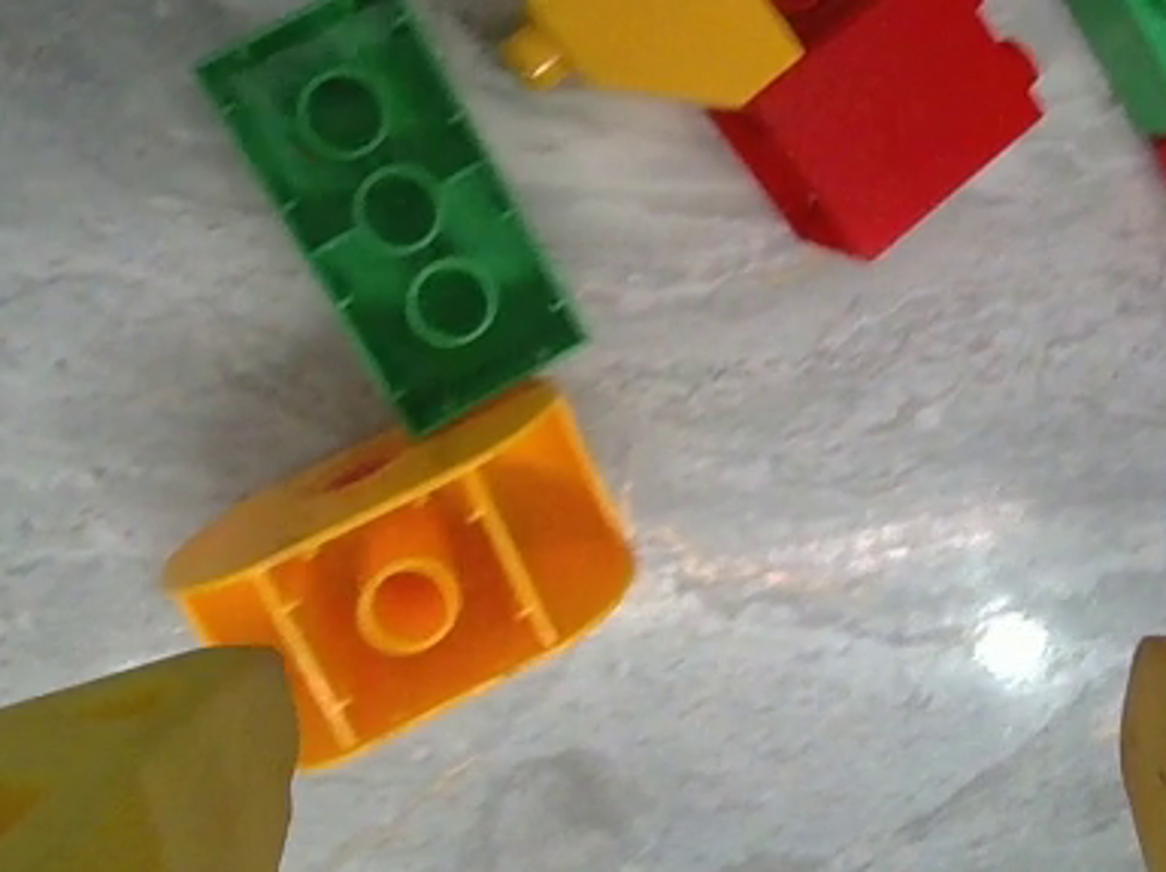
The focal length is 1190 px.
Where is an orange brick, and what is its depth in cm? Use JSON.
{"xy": [416, 579], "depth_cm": 16.8}
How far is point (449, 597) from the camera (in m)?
0.165
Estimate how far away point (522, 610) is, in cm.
16.9
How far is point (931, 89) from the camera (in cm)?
18.4
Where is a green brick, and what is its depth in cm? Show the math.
Position in the image: (395, 195)
Edge pixels: (288, 16), (503, 388)
Size in pixels = sqrt((503 - 288)^2 + (388 - 16)^2) = 430 px
Physical size ≈ 6.3 cm
Depth = focal length * physical size / size in pixels = 1190 * 6.3 / 430 = 17.4 cm
